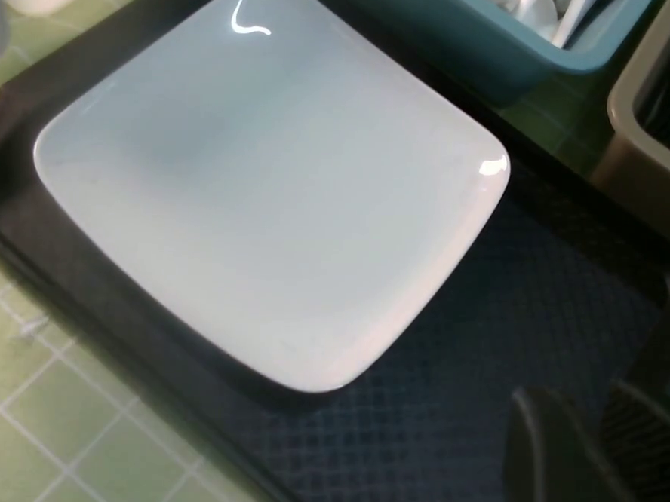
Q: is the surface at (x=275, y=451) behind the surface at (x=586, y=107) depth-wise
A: Nope.
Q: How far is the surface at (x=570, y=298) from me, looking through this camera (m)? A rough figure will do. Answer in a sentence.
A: I'd estimate 0.44 metres.
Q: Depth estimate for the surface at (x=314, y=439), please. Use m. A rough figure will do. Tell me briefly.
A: Depth: 0.37 metres.
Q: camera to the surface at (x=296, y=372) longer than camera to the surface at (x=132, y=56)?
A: Nope.
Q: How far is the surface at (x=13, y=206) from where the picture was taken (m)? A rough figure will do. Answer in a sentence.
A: It's roughly 0.40 metres from the lens.
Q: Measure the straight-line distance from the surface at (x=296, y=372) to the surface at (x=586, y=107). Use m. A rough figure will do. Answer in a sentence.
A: The distance is about 0.31 metres.
